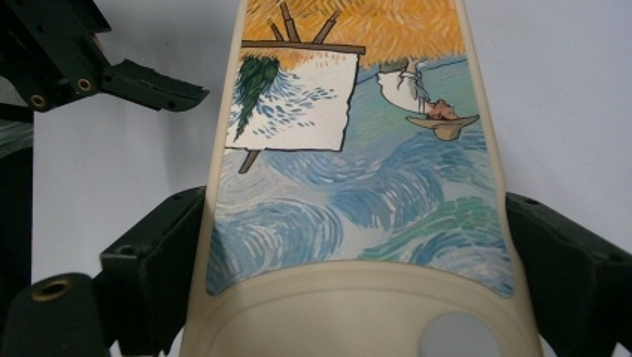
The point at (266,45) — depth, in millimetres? 93
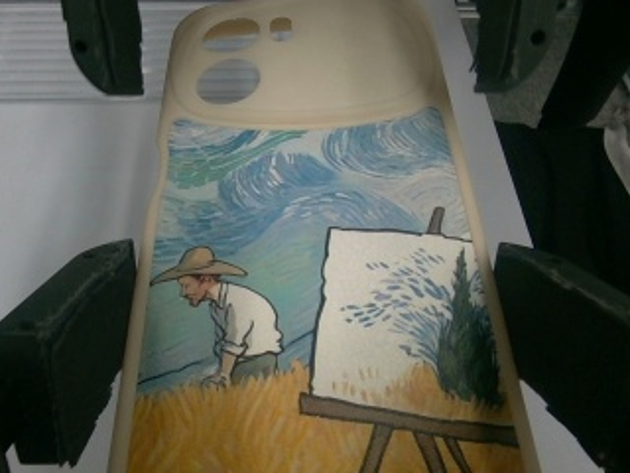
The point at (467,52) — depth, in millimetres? 323
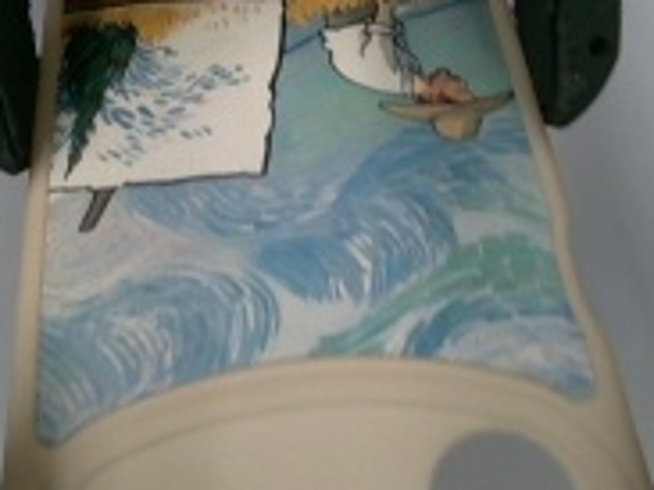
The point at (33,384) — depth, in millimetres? 82
